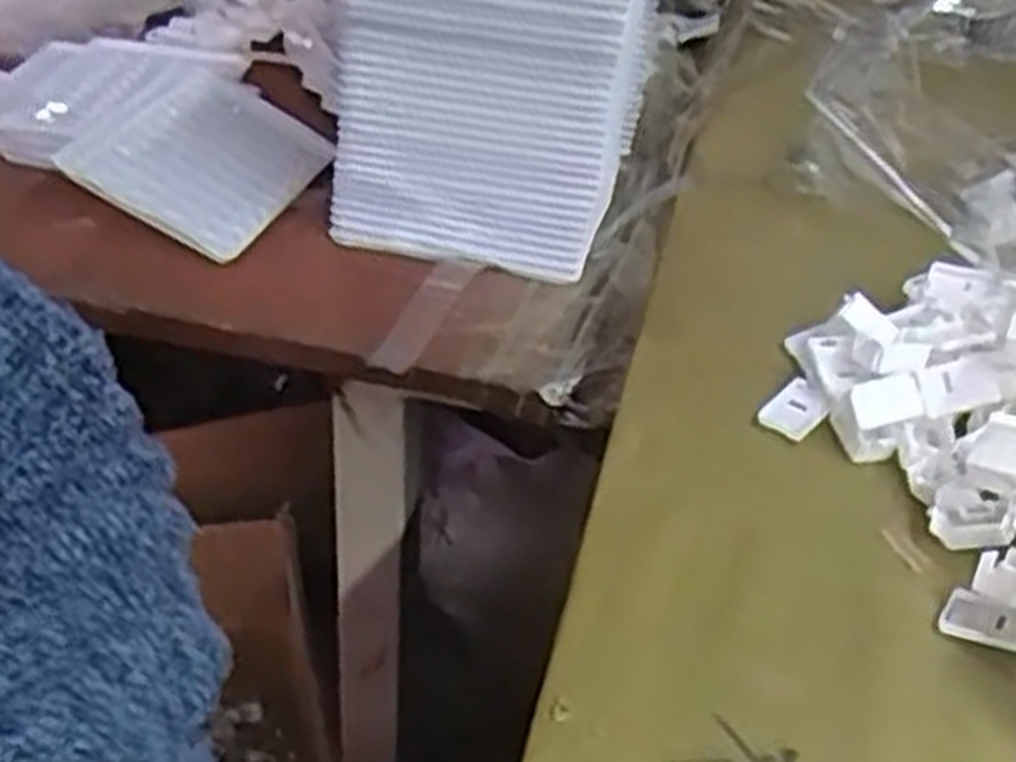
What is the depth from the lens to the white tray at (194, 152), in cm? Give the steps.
Edges: (95, 123), (260, 237)
Actual span across the line of sight ≈ 10.2 cm
Apparent span = √((260 - 95)² + (237 - 123)²) = 201 px
Focal length ≈ 1220 px
Distance = focal length · actual span / apparent span = 1220 · 10.2 / 201 = 61.9 cm
